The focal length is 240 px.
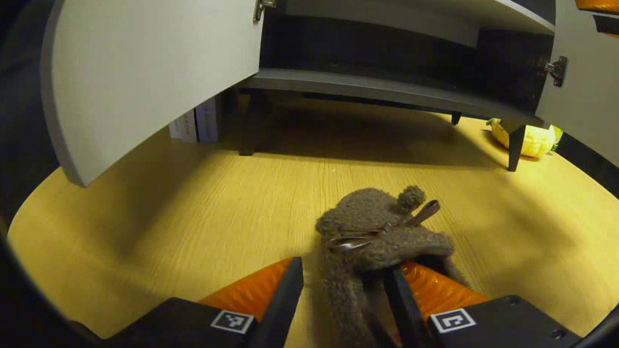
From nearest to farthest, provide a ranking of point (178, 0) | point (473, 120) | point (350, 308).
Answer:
point (178, 0) < point (350, 308) < point (473, 120)

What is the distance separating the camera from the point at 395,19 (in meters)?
0.39

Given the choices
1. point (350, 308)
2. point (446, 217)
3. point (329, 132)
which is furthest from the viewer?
point (329, 132)

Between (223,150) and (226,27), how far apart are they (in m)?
0.22

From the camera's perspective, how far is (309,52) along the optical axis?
0.46 m

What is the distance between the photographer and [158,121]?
106mm

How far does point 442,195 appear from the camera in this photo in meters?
0.28

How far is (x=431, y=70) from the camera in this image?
45.6 centimetres

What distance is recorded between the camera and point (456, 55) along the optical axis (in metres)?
0.42

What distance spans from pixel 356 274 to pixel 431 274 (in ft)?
0.15

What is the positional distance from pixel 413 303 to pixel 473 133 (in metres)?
0.56

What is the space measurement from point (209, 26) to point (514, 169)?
1.657ft

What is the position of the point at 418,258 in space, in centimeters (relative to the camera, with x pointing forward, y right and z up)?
(13.5, 6.7, -6.4)

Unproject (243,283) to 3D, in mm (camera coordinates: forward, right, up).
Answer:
(114, -37, -67)

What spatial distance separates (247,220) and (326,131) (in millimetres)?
254

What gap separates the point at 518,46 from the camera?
0.858 ft

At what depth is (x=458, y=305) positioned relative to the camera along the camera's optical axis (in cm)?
7.5

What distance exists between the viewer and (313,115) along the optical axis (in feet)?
1.59

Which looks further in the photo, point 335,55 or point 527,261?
point 335,55

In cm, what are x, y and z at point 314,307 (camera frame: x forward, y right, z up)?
(15.5, -0.1, -11.5)

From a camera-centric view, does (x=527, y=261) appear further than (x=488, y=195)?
No

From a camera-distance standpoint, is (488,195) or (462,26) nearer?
(488,195)

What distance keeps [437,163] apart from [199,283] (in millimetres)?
373
